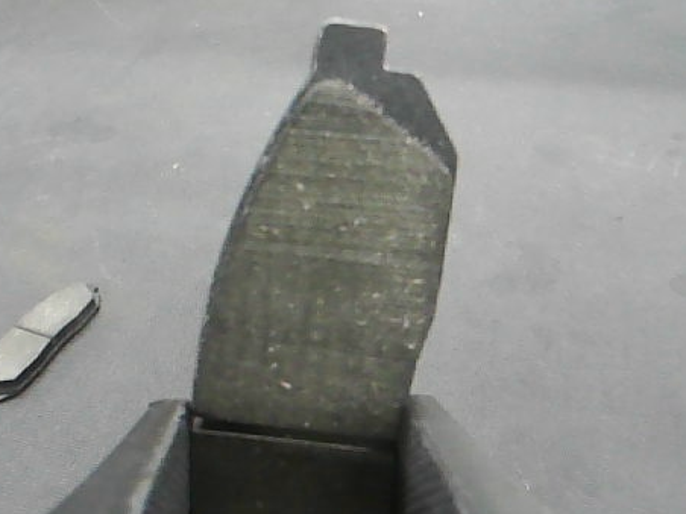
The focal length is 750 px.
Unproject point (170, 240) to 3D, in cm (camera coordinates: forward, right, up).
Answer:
(58.9, -13.7, 1.3)

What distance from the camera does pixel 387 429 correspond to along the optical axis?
0.123 meters

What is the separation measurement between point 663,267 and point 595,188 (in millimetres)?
104

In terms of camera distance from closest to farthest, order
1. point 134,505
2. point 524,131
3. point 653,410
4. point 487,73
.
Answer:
point 134,505
point 653,410
point 524,131
point 487,73

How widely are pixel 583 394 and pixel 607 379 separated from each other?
0.021 metres

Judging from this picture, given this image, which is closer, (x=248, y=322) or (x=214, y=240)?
(x=248, y=322)

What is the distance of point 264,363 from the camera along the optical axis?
0.391ft

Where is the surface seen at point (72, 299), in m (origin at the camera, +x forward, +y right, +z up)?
(0.518, -0.191, -0.030)

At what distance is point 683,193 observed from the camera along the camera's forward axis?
0.633 m

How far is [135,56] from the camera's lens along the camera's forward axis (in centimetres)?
85.8

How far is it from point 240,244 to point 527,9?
3.001ft

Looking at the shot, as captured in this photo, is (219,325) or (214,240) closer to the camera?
(219,325)

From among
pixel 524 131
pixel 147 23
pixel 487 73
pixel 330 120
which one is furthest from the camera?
pixel 147 23

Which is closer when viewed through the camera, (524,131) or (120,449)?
(120,449)

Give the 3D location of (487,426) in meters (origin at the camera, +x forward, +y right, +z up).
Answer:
(0.448, 0.085, -0.100)

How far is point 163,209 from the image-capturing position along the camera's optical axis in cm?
62.0

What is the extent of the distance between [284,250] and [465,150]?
23.30 inches

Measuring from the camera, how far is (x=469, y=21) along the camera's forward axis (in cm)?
92.3

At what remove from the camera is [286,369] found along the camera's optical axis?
119 mm

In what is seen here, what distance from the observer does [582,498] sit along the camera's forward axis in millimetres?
412

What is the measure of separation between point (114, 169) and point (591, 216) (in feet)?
1.345

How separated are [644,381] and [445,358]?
0.392ft

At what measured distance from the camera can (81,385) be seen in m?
0.473
